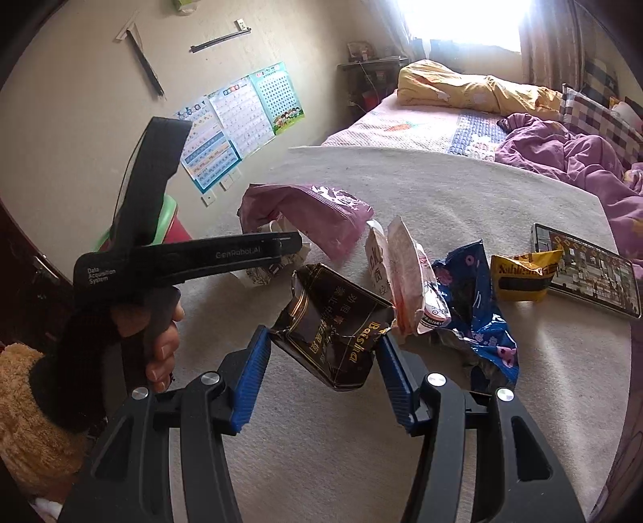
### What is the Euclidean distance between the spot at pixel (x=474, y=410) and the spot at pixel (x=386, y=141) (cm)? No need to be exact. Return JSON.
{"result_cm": 119}

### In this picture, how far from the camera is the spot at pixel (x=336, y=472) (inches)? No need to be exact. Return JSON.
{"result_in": 5}

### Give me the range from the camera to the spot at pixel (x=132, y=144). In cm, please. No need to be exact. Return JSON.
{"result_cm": 95}

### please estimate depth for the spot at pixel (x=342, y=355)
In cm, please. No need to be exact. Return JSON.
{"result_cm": 11}

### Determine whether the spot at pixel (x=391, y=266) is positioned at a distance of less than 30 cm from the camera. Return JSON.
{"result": true}

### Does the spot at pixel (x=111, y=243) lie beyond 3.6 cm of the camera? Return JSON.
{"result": true}

